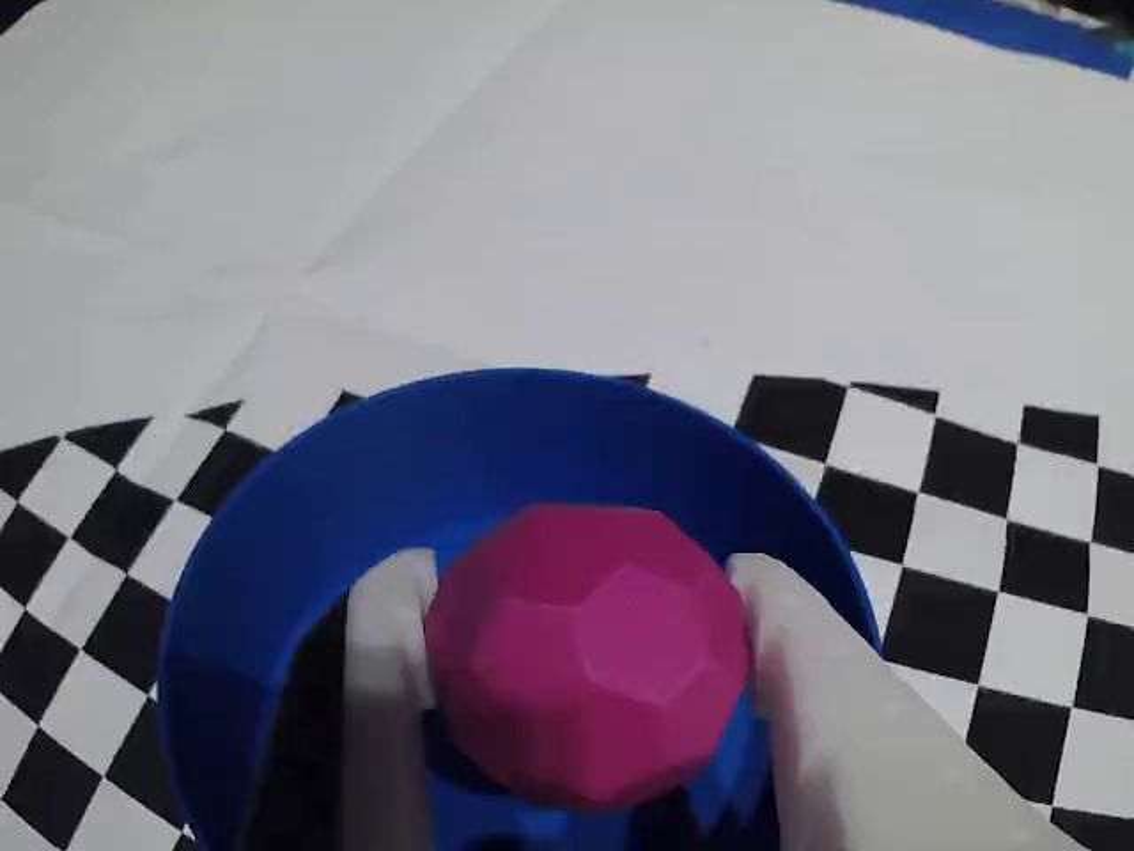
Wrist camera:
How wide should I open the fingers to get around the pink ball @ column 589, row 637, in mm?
36 millimeters
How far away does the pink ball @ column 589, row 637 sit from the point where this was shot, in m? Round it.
0.10 meters
